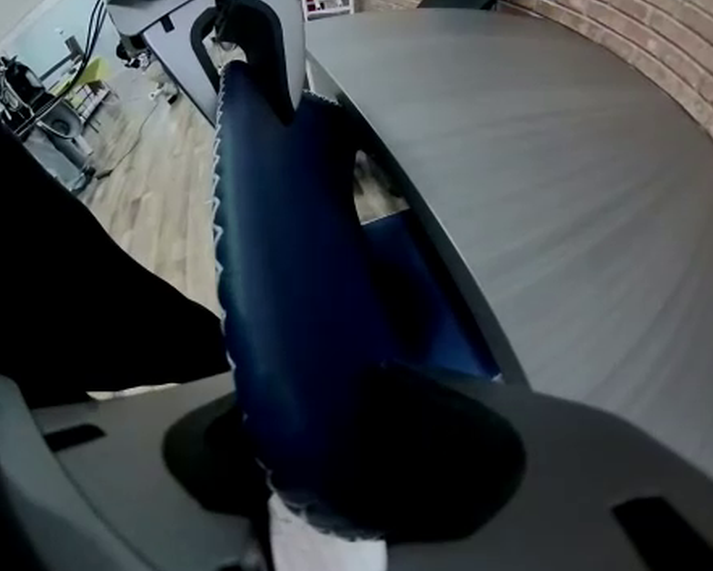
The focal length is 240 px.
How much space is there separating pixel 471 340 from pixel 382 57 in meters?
0.447

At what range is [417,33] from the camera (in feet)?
0.814

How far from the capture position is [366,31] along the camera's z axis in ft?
0.849

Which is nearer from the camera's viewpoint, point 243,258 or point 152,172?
point 243,258

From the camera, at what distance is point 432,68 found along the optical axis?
0.198 metres

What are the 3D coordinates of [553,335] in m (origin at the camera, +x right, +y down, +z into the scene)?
(0.097, 0.028, 0.105)

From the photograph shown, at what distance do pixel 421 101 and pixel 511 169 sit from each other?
10.2 centimetres

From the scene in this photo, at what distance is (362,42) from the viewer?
0.237 meters

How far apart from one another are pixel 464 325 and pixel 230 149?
1.409 ft

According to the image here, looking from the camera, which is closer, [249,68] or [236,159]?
[236,159]

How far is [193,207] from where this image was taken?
1095 mm

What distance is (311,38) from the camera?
10.22 inches

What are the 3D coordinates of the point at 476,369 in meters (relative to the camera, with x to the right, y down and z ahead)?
(0.202, 0.147, 0.395)

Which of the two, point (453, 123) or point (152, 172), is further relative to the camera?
point (152, 172)

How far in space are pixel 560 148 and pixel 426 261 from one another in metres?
0.316

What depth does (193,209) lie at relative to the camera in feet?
3.589

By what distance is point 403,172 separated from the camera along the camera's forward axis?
146 mm
